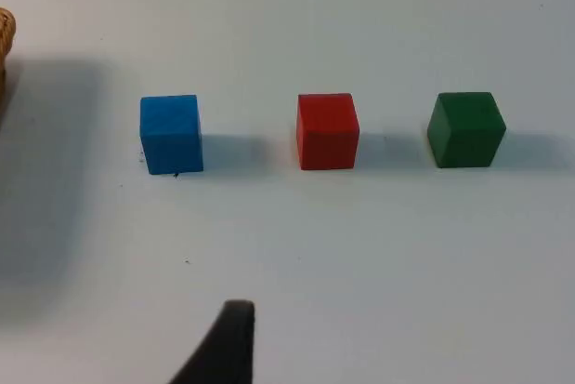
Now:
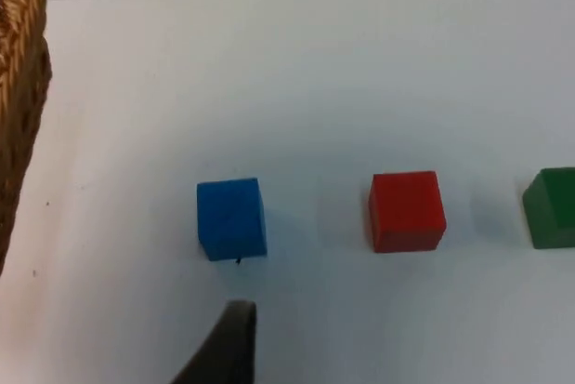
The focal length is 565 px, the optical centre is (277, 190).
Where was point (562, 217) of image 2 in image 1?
[456, 128]
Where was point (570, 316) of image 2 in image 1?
[469, 216]
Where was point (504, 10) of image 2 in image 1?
[413, 14]
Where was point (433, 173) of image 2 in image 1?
[349, 94]
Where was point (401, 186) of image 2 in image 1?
[322, 104]
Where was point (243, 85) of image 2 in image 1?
[189, 54]
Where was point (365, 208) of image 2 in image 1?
[293, 141]
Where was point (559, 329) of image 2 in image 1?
[460, 225]
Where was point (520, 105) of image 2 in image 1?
[425, 74]
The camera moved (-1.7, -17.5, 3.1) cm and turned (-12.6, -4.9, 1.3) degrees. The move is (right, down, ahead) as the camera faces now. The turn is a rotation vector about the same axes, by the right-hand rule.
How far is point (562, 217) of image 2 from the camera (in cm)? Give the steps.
In image 1: (456, 128)
Lens distortion: small
Without the rotation = (456, 128) rotated by (12.6, 4.9, -1.3) degrees = (519, -13)
Parallax in y = -13 - 217 = -230 px
Pixels from centre = -13 - 190 = -203 px
Depth = (focal length * move down - pixels from centre * move ahead) / parallax = (565 * (-17.5) - (-203) * 3.1) / (-230) = (-9887.5 - (-629.3)) / (-230) = -9258.2 / (-230) = 40.3 cm
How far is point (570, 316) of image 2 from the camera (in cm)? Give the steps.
In image 1: (469, 216)
Lens distortion: small
Without the rotation = (469, 216) rotated by (12.6, 4.9, -1.3) degrees = (527, 84)
Parallax in y = 84 - 316 = -232 px
Pixels from centre = 84 - 190 = -106 px
Depth = (focal length * move down - pixels from centre * move ahead) / parallax = (565 * (-17.5) - (-106) * 3.1) / (-232) = (-9887.5 - (-328.6)) / (-232) = -9558.9 / (-232) = 41.2 cm
